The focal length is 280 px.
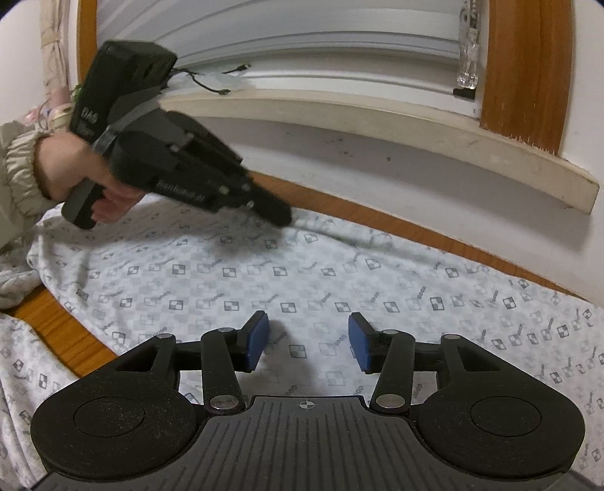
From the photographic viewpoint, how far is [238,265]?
7.64 inches

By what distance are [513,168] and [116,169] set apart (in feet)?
0.860

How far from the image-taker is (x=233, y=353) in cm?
9.1

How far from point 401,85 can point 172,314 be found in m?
0.328

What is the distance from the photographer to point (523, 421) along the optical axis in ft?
0.128

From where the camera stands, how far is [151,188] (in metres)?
0.152

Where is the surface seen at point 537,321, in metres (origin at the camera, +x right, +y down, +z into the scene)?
(0.167, 0.049, 0.151)

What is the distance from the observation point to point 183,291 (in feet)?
0.558

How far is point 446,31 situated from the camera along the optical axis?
7.90 inches

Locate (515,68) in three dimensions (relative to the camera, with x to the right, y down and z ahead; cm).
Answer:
(15.3, -13.7, 13.1)

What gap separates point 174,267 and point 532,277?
0.299 m

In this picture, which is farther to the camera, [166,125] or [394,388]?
[166,125]

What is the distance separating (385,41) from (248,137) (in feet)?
0.662

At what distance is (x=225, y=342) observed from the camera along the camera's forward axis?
0.088 metres

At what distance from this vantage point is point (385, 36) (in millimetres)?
240

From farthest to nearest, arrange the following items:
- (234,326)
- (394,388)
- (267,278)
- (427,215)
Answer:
(427,215) > (267,278) > (234,326) > (394,388)

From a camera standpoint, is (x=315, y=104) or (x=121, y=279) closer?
(x=121, y=279)

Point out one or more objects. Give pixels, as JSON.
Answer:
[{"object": "beige stone window sill", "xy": [377, 113]}, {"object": "orange-brown wooden table", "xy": [57, 325]}]
